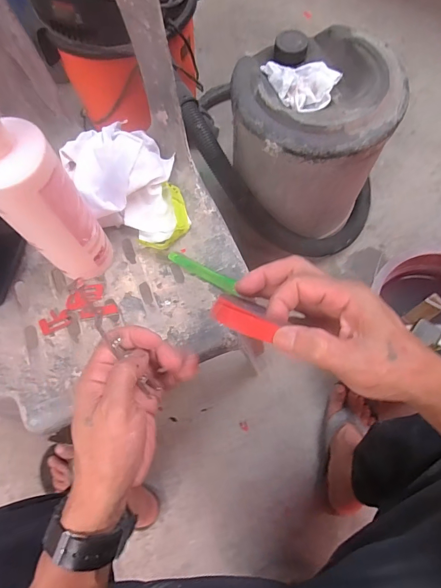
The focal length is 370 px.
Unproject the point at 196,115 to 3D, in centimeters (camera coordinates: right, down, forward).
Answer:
(-4.5, -34.2, 70.9)

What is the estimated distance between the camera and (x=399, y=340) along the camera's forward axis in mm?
248

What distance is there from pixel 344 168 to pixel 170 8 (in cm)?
41.5

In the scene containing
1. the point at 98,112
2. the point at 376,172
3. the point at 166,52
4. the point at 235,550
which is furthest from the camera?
the point at 376,172

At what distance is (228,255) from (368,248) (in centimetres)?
57.4

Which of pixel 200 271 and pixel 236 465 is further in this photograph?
pixel 236 465

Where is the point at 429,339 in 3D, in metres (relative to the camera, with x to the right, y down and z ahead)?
(0.393, 0.085, 0.695)

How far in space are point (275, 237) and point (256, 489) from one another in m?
0.53

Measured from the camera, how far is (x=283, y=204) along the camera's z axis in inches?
28.75

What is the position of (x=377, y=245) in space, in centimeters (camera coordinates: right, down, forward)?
(39.5, -12.1, 93.1)

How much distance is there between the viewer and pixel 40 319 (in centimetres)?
48.5

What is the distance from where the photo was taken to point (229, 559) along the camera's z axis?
2.306 ft

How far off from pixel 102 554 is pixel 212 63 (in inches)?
48.47

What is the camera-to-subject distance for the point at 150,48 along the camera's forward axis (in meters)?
0.45

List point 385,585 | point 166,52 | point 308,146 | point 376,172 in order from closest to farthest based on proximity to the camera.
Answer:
point 385,585, point 166,52, point 308,146, point 376,172

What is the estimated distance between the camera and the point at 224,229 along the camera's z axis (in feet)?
1.66

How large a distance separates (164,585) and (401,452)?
0.984 feet

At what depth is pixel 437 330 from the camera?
0.70 meters

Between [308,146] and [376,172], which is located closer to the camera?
[308,146]

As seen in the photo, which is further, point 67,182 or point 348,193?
point 348,193

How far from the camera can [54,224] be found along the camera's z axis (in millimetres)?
387

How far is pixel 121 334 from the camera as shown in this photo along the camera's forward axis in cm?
31.3

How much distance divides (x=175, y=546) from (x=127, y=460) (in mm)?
575
